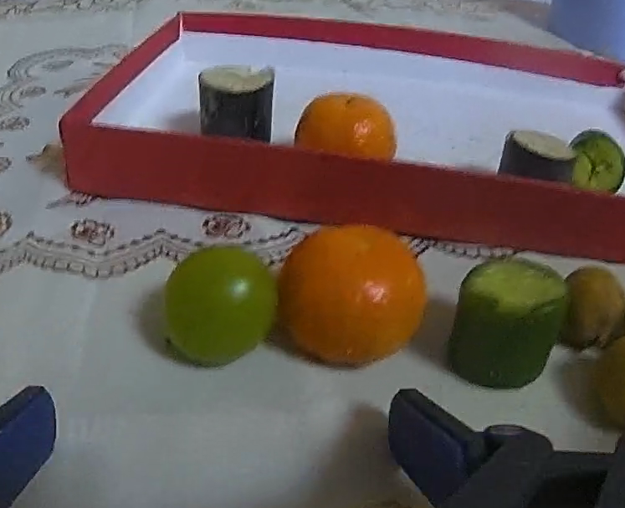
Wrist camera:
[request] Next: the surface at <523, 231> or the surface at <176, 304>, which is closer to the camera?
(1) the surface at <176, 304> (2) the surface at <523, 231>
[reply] 1
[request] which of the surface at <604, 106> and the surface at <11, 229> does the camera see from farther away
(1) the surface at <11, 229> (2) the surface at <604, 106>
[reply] 2
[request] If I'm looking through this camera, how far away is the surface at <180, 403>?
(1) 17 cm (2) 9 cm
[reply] 1
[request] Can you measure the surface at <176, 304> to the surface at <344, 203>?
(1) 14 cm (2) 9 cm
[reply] 2
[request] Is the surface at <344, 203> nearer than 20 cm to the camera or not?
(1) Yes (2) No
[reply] 2
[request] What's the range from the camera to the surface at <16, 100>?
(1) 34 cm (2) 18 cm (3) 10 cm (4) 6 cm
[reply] 1
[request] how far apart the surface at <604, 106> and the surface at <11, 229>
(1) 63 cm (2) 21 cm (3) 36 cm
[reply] 3
